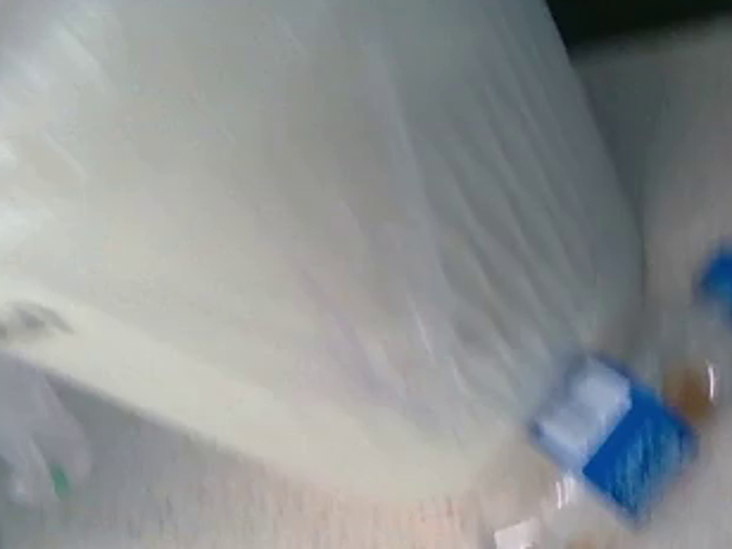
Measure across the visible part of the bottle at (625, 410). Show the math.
Actual span ≈ 5.7 cm
Edges: (568, 370), (690, 456)
Span in the image = √((690 − 568)² + (456 − 370)²) = 149 px
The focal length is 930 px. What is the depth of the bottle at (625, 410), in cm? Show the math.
Distance = focal length × actual span ÷ span in the image = 930 × 5.7 ÷ 149 = 35.6 cm
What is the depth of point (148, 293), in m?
0.215
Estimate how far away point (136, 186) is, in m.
0.193
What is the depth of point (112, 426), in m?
0.556
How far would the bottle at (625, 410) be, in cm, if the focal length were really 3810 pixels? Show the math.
Distance = focal length × actual span ÷ span in the image = 3810 × 5.7 ÷ 149 = 145.8 cm
